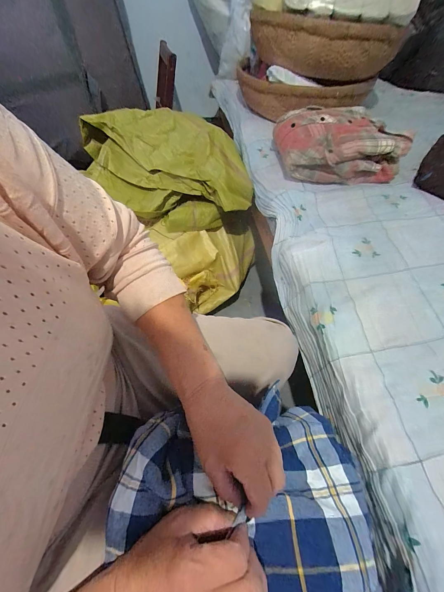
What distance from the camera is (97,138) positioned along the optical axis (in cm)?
72.8

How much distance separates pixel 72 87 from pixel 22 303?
1022 millimetres

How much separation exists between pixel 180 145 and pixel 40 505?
848mm

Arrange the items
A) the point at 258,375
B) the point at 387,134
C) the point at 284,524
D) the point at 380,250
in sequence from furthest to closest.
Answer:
the point at 387,134
the point at 380,250
the point at 258,375
the point at 284,524

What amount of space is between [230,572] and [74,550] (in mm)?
164

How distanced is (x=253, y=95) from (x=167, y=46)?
51.4cm

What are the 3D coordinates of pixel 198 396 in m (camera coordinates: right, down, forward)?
(-0.023, 0.098, 0.232)

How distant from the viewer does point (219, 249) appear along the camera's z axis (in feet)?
2.720

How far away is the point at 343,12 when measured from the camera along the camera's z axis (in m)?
0.577

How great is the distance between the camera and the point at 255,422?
0.714ft

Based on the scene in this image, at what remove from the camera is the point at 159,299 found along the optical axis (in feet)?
0.875

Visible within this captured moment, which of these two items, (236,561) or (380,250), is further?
(380,250)

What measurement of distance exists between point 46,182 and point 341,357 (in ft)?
1.400

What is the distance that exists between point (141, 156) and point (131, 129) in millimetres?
74

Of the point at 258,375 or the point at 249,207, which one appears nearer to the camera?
the point at 258,375

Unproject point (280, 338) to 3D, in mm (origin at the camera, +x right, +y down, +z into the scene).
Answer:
(92, 66, 377)

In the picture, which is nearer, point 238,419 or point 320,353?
point 238,419

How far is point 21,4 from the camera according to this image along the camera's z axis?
0.666 metres

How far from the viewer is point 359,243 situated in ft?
1.719

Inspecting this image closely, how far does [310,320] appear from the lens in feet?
1.491

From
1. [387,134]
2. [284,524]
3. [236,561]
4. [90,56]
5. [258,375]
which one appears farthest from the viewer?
[90,56]

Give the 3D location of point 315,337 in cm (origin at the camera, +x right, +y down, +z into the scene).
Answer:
(17.2, 7.6, 44.3)

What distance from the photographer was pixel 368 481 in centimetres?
33.0
